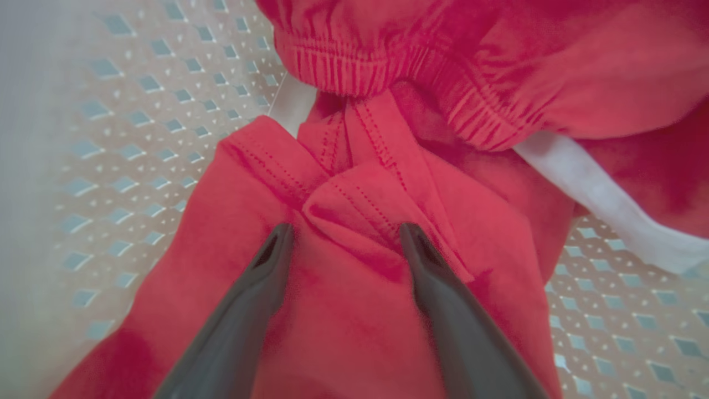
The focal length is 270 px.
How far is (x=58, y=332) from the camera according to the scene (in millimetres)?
83

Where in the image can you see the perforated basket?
(110, 139)

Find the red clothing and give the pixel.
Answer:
[343,322]
